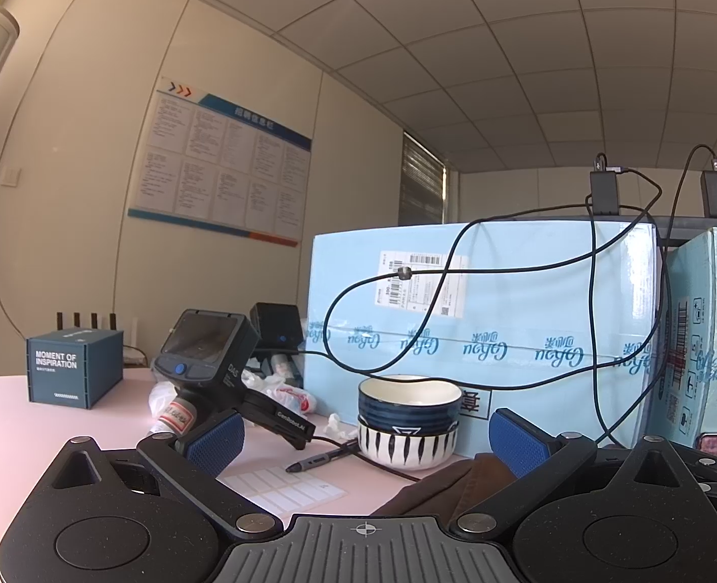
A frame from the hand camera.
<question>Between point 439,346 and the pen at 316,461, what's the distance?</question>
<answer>7.6 in</answer>
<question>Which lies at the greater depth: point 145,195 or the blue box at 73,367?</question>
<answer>point 145,195</answer>
